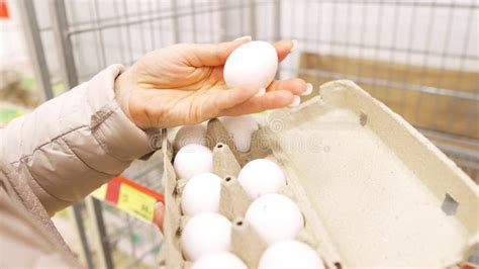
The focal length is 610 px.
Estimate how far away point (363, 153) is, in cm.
52.1
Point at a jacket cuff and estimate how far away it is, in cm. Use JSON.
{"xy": [117, 121], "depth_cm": 60.5}
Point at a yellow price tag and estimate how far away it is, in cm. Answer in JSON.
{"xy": [135, 202], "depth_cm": 79.4}
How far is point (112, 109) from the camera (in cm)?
60.4
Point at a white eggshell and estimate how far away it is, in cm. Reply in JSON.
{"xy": [275, 217], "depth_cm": 45.4}
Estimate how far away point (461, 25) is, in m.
1.019
